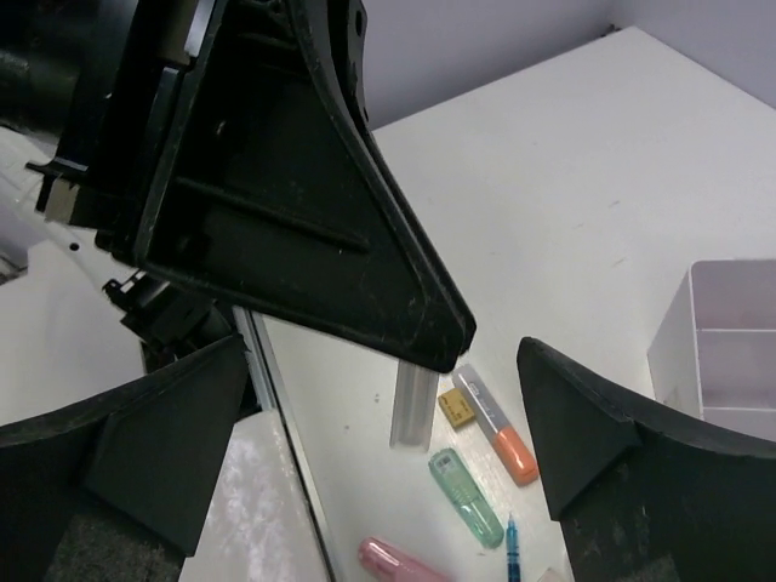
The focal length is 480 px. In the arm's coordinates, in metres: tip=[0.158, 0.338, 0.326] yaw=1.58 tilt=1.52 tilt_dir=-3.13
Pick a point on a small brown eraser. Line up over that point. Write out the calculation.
Small brown eraser: pixel (456, 406)
Where the gripper would land: (379, 348)
Gap right in the picture ≈ 0.010 m
Gap up in the picture ≈ 0.102 m, ignoring height (the point only appears below the landing spot because of the viewpoint)
Picture right, in the arm's axes = (cos(yaw), sin(yaw)) = (cos(1.58), sin(1.58)) = (-0.009, 1.000)
Picture up, in the arm's axes = (-sin(yaw), cos(yaw)) = (-1.000, -0.009)
Move = gap right × picture right + gap up × picture up = 0.010 × (-0.009, 1.000) + 0.102 × (-1.000, -0.009) = (-0.102, 0.009) m
Goal = tip + move = (0.158, 0.338) + (-0.102, 0.009) = (0.056, 0.347) m
Distance to move = √((-0.102)² + 0.009²) = 0.102 m
Already lined up (within 0.02 m)? 0.102 ≥ 0.02, so no
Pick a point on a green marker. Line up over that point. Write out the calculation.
Green marker: pixel (467, 497)
Where the gripper would land: (379, 348)
Gap right in the picture ≈ 0.013 m
Gap up in the picture ≈ 0.023 m, ignoring height (the point only appears below the landing spot because of the viewpoint)
Picture right, in the arm's axes = (cos(yaw), sin(yaw)) = (cos(1.58), sin(1.58)) = (-0.009, 1.000)
Picture up, in the arm's axes = (-sin(yaw), cos(yaw)) = (-1.000, -0.009)
Move = gap right × picture right + gap up × picture up = 0.013 × (-0.009, 1.000) + 0.023 × (-1.000, -0.009) = (-0.023, 0.013) m
Goal = tip + move = (0.158, 0.338) + (-0.023, 0.013) = (0.135, 0.351) m
Distance to move = √((-0.023)² + 0.013²) = 0.026 m
Already lined up (within 0.02 m)? 0.026 ≥ 0.02, so no
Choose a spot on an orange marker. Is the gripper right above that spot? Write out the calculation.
Orange marker: pixel (500, 427)
Where the gripper would land: (379, 348)
Gap right in the picture ≈ 0.047 m
Gap up in the picture ≈ 0.080 m, ignoring height (the point only appears below the landing spot because of the viewpoint)
Picture right, in the arm's axes = (cos(yaw), sin(yaw)) = (cos(1.58), sin(1.58)) = (-0.009, 1.000)
Picture up, in the arm's axes = (-sin(yaw), cos(yaw)) = (-1.000, -0.009)
Move = gap right × picture right + gap up × picture up = 0.047 × (-0.009, 1.000) + 0.080 × (-1.000, -0.009) = (-0.080, 0.046) m
Goal = tip + move = (0.158, 0.338) + (-0.080, 0.046) = (0.078, 0.384) m
Distance to move = √((-0.080)² + 0.046²) = 0.092 m
Lined up (within 0.02 m)? 0.092 ≥ 0.02, so no
